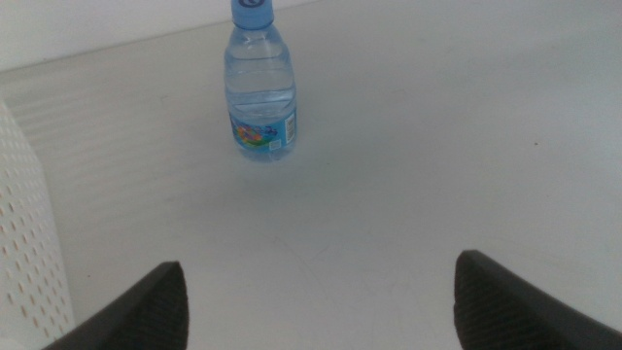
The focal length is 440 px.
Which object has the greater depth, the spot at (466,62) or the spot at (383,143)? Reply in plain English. The spot at (466,62) is further away.
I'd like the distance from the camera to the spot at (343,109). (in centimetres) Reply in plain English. 50.3 centimetres or so.
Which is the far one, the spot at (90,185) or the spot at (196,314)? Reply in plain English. I'd go with the spot at (90,185).
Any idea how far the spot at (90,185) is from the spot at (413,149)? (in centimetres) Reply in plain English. I'd say 32.4 centimetres.
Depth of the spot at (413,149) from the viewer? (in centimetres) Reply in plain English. Its depth is about 46.0 centimetres.
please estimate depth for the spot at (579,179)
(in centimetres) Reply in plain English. I'd estimate 43.0 centimetres.
